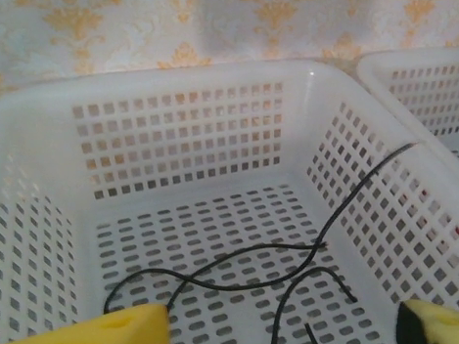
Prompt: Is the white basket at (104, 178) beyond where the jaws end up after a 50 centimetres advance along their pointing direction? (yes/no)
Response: No

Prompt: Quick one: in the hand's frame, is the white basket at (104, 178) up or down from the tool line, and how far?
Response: 6.0 centimetres down

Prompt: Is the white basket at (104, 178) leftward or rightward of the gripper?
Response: Left

